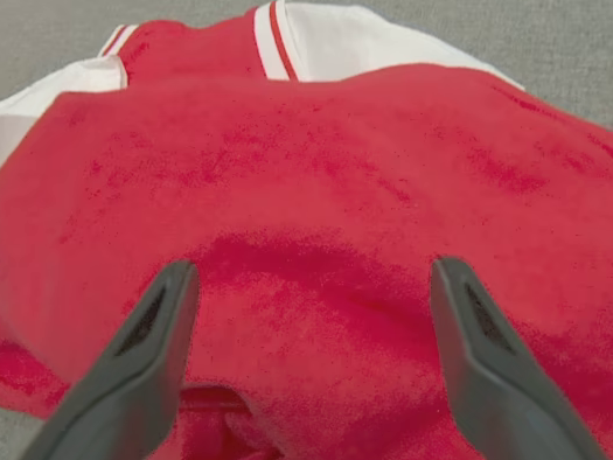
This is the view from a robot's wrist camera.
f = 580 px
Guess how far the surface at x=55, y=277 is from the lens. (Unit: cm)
15.2 cm
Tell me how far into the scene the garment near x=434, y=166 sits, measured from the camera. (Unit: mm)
159 mm
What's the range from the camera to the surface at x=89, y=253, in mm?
149 mm
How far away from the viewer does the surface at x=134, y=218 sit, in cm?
14.9 cm
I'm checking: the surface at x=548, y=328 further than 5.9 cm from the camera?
Yes
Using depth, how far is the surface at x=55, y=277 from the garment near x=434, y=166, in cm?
10.5 cm
